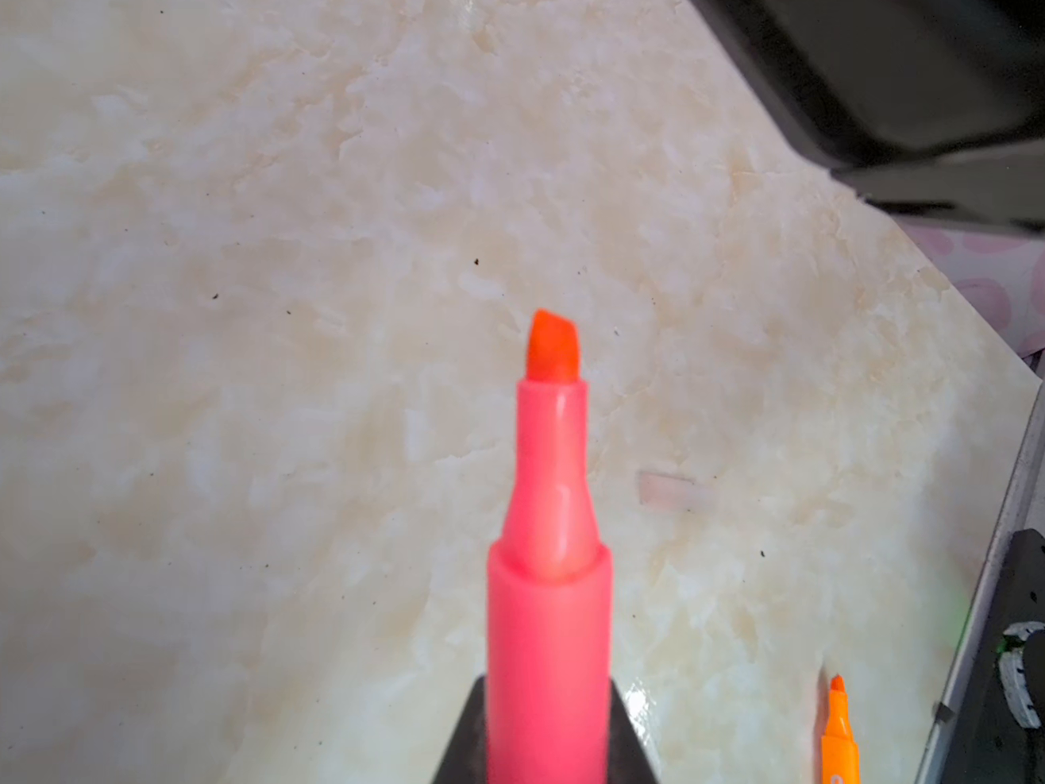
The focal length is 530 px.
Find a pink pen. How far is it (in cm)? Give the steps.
Pixel: (557, 714)
Endpoints: (488, 591), (610, 593)
Size in pixels = √((610 − 488)² + (593 − 591)²) = 122 px
Real size ≈ 1.4 cm
Depth = focal length × real size ÷ size in pixels = 530 × 1.4 ÷ 122 = 6.1 cm
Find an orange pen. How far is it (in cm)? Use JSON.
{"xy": [838, 747], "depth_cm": 24.8}
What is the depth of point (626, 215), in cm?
34.9
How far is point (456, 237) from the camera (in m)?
0.29
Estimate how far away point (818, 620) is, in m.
0.28
